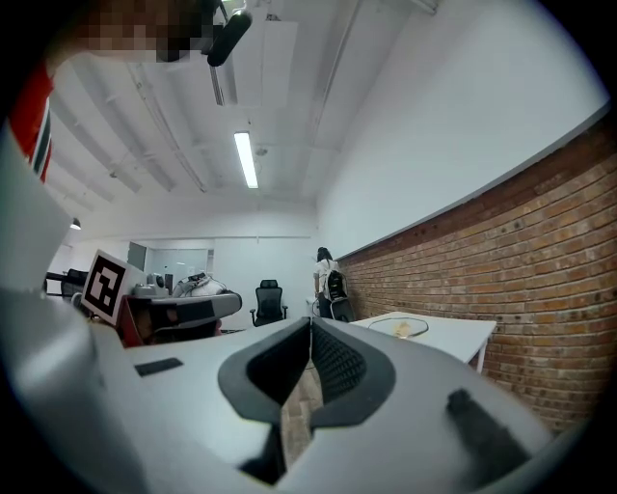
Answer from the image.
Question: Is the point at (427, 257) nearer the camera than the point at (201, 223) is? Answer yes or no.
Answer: yes

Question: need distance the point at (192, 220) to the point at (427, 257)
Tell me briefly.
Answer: distance from the point at (192, 220) to the point at (427, 257) is roughly 15.1 feet

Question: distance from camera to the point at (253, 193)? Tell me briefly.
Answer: The z-distance from the camera to the point at (253, 193) is 11.3 feet.

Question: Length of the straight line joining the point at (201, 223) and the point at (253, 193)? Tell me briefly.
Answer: The point at (253, 193) lies at a distance from the point at (201, 223) of about 5.1 feet.

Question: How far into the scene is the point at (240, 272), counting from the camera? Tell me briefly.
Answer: From where the picture was taken, the point at (240, 272) is about 10.2 feet away.

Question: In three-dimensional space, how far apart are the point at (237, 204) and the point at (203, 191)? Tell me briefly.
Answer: Measured point to point, the point at (237, 204) and the point at (203, 191) are 3.4 feet apart.

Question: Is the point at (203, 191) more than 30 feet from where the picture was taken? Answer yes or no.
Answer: no

